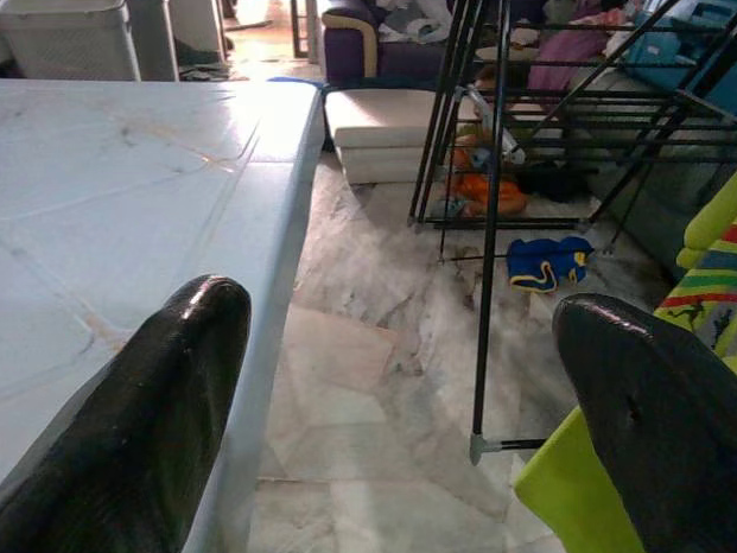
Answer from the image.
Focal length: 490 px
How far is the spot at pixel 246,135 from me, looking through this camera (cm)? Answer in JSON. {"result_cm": 31.5}
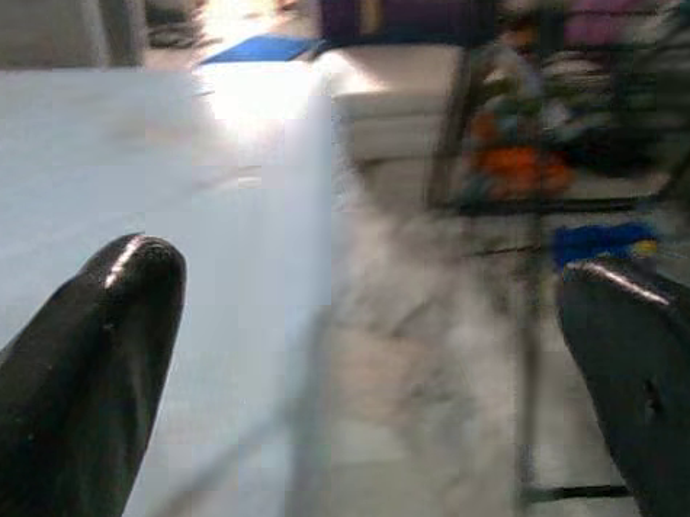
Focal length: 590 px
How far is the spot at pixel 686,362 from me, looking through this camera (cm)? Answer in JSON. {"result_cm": 7.0}
